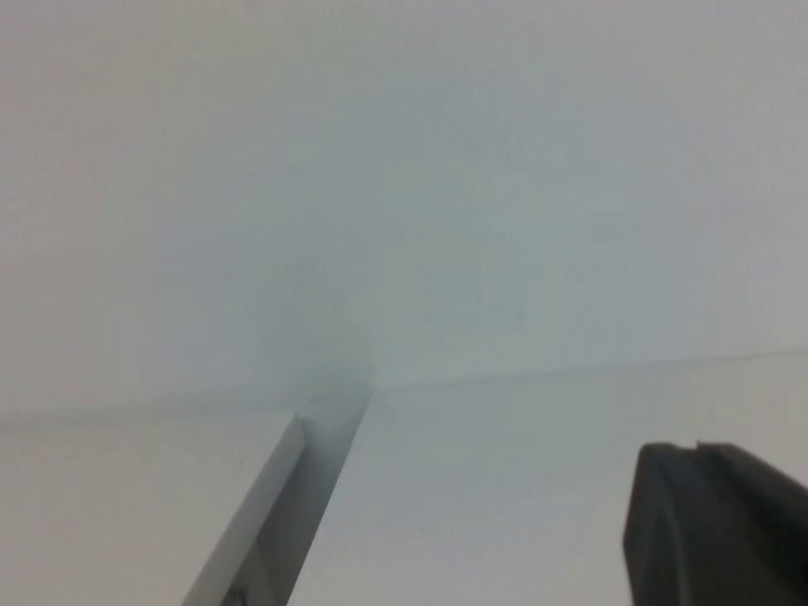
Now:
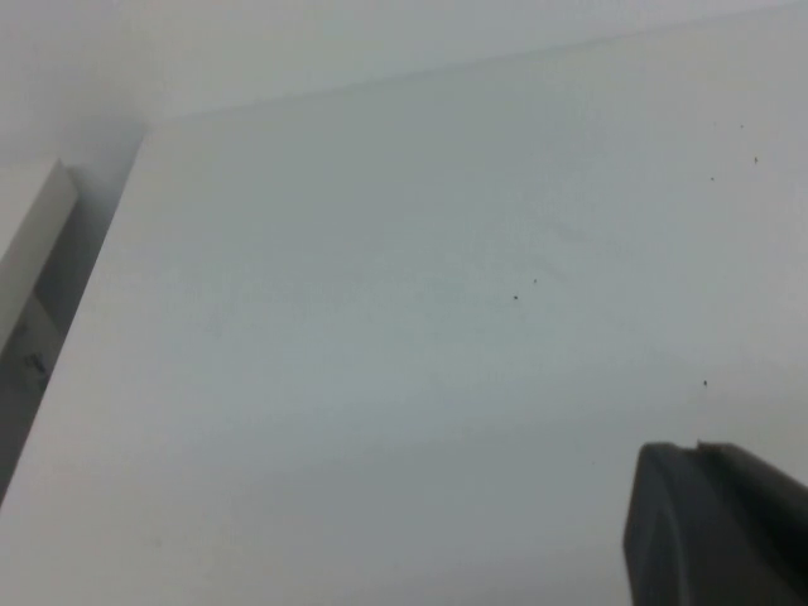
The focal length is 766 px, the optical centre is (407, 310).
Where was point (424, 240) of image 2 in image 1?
hidden
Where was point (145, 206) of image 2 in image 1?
[368, 464]
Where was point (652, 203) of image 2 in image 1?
out of view
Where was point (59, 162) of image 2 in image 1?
[297, 413]
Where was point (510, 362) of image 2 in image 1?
out of view
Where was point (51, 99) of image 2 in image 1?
[299, 362]
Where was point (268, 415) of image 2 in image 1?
out of view
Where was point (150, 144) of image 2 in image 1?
[374, 406]
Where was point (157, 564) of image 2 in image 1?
out of view
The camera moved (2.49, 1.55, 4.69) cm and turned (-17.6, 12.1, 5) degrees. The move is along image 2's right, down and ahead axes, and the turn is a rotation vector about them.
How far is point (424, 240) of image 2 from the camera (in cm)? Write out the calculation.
In image 1: hidden, so can't triangulate
Estimated depth ≈ 40.4 cm
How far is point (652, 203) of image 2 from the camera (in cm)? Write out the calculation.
In image 1: out of view, so can't triangulate
Estimated depth ≈ 38.7 cm
